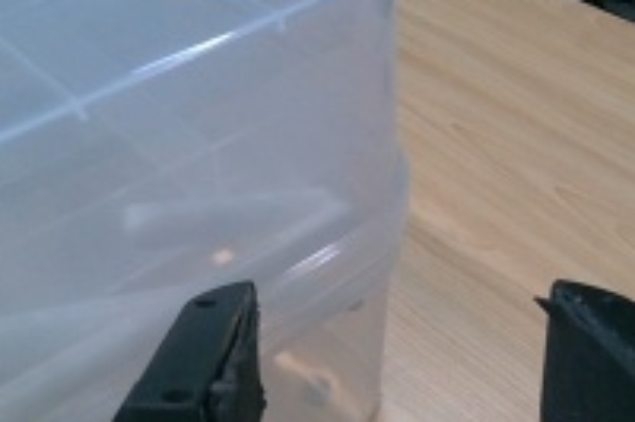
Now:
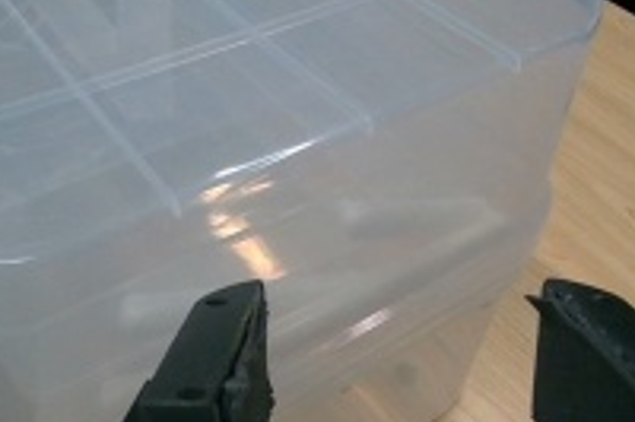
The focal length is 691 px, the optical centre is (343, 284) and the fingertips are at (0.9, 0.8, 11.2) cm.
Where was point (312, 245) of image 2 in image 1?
[97, 262]
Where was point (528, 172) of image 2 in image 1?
[373, 151]
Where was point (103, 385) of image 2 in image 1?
out of view
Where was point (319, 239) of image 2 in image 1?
[104, 254]
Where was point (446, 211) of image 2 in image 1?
[272, 205]
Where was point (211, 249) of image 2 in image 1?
out of view
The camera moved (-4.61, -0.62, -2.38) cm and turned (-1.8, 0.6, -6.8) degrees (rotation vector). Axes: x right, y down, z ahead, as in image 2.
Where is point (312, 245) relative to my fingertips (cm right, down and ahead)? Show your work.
Same point in image 1: (97, 262)
Lens distortion: small
With the camera's turn undone = (97, 262) rotated by (1.8, -0.6, 6.8) degrees = (94, 211)
Parallax in x = 94 - 312 = -218 px
Pixels from centre = 94 - 343 = -249 px
Depth = (focal length * move right - pixels from centre * move ahead) / parallax = (691 * (-4.61) - (-249) * (-2.38)) / (-218) = (-3185.51 - 592.62) / (-218) = -3778.13 / (-218) = 17.3 cm
Right of the camera = (x - centre x) * depth / focal length = (312 - 343) * 17.3 / 691 = -0.8 cm
Down from the camera = (y - centre y) * depth / focal length = (245 - 284) * 17.3 / 691 = -1.0 cm
Offset = (right, down, depth) - fingertips = (-0.8, -1.0, 17.3) - (0.9, 0.8, 11.2) = (-1.7, -1.8, 6.1) cm
Is that point where the fingertips would close? no
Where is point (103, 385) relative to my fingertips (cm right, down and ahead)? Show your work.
Same point in image 1: out of view, so can't triangulate
Estimated depth ≈ 15.1 cm
Right of the camera = (x - centre x) * depth / focal length = (103 - 343) * 15.1 / 691 = -5.2 cm
Down from the camera = (y - centre y) * depth / focal length = (385 - 284) * 15.1 / 691 = 2.2 cm
Offset = (right, down, depth) - fingertips = (-5.2, 2.2, 15.1) - (0.9, 0.8, 11.2) = (-6.1, 1.4, 3.9) cm
Is that point where the fingertips would close? no
